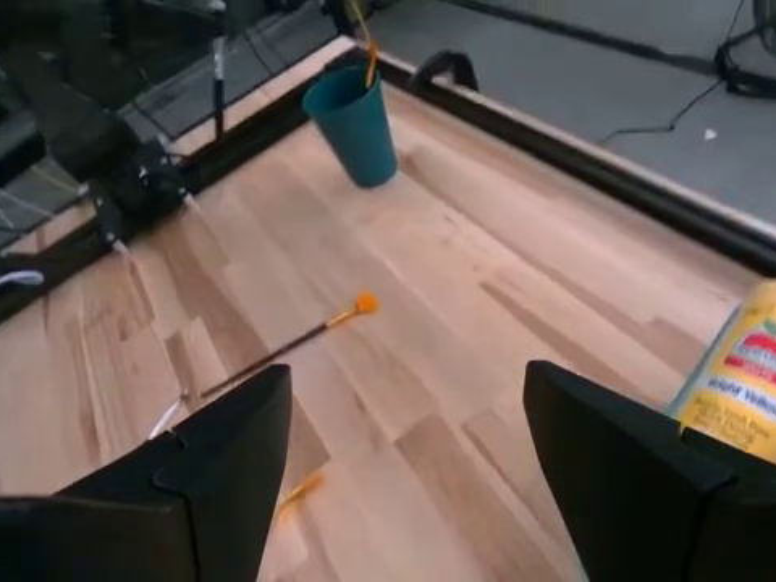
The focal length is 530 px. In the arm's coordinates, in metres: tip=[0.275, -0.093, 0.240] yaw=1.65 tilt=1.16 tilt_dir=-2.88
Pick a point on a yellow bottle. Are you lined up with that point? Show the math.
Yellow bottle: at (762, 385)
Going straight down, the gripper lands: below the image
Gap right in the image ≈ 0.117 m
Gap up in the image ≈ 0.071 m
Image right, in the arm's axes = (cos(yaw), sin(yaw)) = (cos(1.65), sin(1.65)) = (-0.079, 0.997)
Image up, in the arm's axes = (-sin(yaw), cos(yaw)) = (-0.997, -0.079)
Move = gap right × image right + gap up × image up = 0.117 × (-0.079, 0.997) + 0.071 × (-0.997, -0.079) = (-0.080, 0.111) m
Target = tip + move = (0.275, -0.093) + (-0.080, 0.111) = (0.195, 0.018) m
Length of the move = √((-0.080)² + 0.111²) = 0.137 m
Lined up (within 0.02 m)? 0.137 ≥ 0.02, so no
